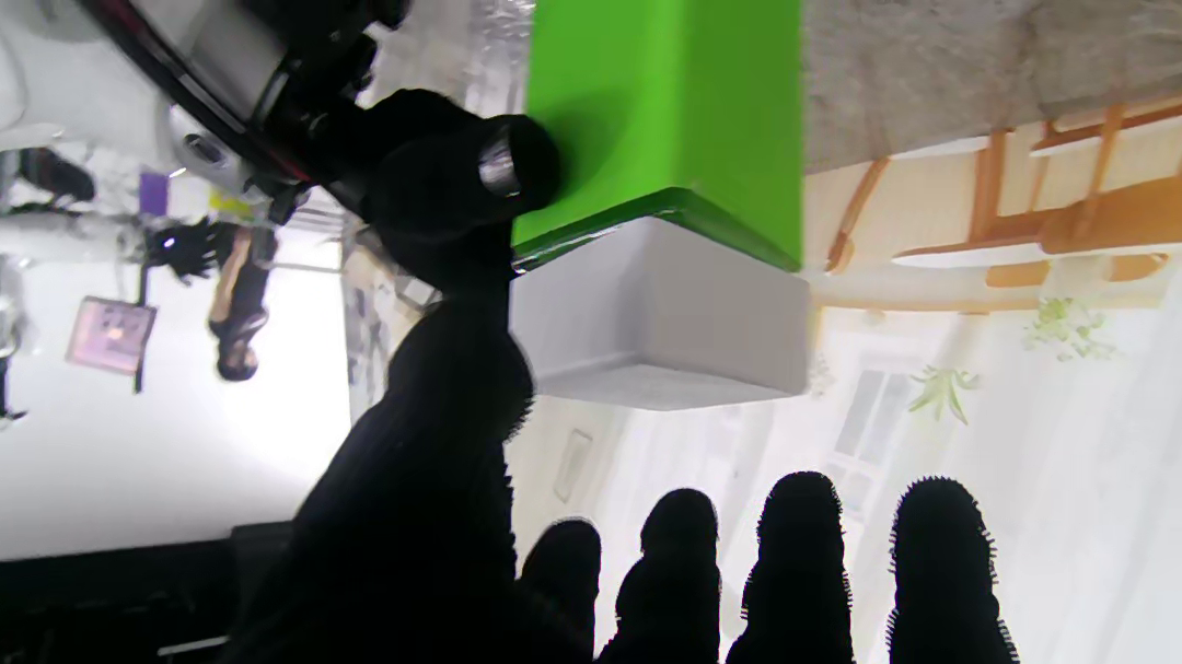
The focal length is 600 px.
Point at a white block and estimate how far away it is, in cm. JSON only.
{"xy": [661, 321], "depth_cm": 11.9}
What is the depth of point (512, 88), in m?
0.616
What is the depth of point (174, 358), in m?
2.782
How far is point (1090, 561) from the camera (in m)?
0.395
